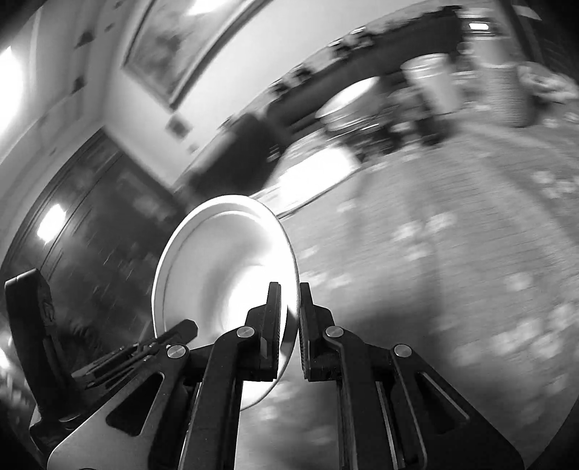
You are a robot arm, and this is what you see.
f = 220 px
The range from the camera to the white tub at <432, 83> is 25.8 centimetres.
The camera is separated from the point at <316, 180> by 45.0 centimetres.
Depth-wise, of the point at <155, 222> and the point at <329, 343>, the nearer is the point at <329, 343>.
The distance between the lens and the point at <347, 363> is 6.2 centimetres.
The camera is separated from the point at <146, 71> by 153.7 centimetres.
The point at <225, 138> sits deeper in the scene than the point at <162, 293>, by 133.6 centimetres.
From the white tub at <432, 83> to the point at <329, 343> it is 43.7 centimetres.
